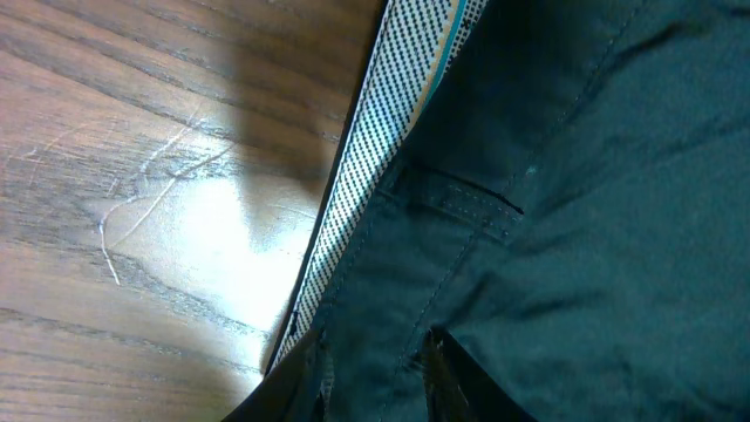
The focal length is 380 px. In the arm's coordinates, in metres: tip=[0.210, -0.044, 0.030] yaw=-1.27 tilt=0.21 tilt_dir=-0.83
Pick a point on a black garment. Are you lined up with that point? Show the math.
Black garment: at (551, 240)
Going straight down, the gripper lands at: (353, 263)
Offset right in the image ≈ 0.075 m
Offset up in the image ≈ 0.004 m
Image right, in the arm's axes = (cos(yaw), sin(yaw)) = (cos(-1.27), sin(-1.27)) = (0.296, -0.955)
Image up, in the arm's axes = (-sin(yaw), cos(yaw)) = (0.955, 0.296)
Move = offset right * image right + offset up * image up = 0.075 * (0.296, -0.955) + 0.004 * (0.955, 0.296) = (0.026, -0.070) m
Goal = tip + move = (0.210, -0.044) + (0.026, -0.070) = (0.236, -0.114) m
Length of the move = sqrt(0.026^2 + (-0.070)^2) = 0.075 m
Lined up (within 0.02 m)? 0.075 >= 0.02, so no
